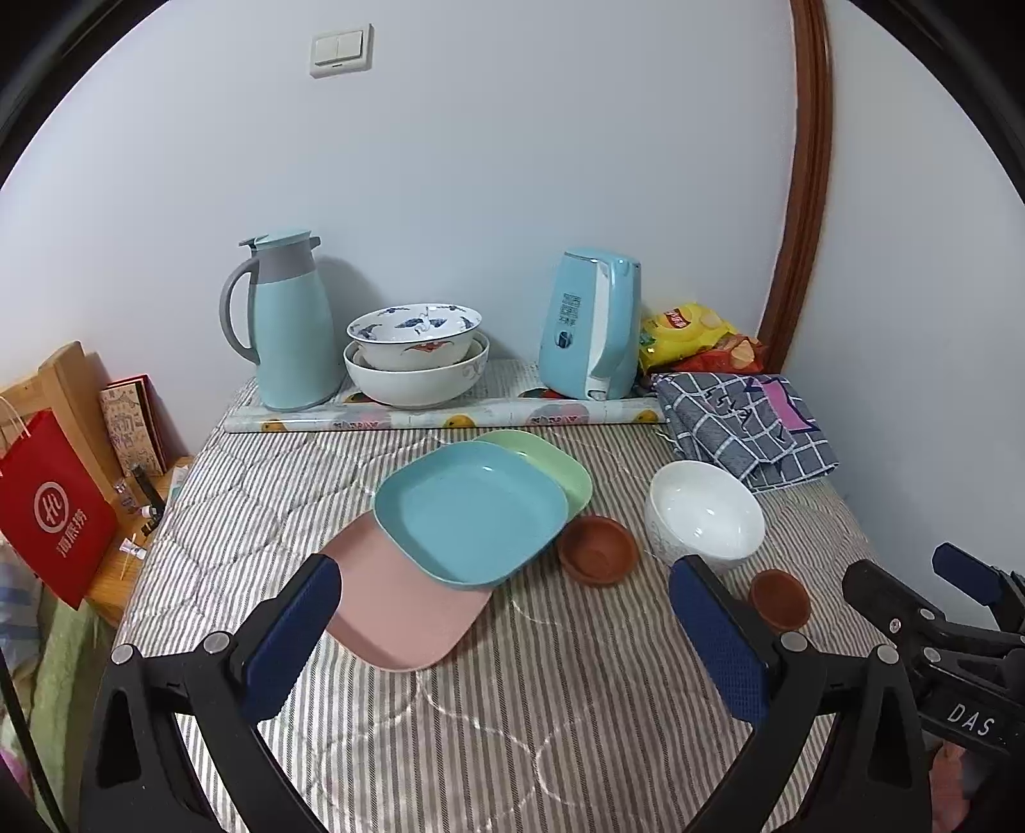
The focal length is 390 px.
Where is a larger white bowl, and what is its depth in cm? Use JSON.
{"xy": [403, 389], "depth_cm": 44.3}
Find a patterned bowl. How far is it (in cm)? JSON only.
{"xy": [428, 325], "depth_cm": 56.8}
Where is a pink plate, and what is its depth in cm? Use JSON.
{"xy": [400, 620], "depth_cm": 28.3}
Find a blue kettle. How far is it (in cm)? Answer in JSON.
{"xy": [293, 351], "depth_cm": 45.0}
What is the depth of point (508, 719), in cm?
22.8
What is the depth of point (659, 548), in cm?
31.8
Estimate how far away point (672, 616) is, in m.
0.297
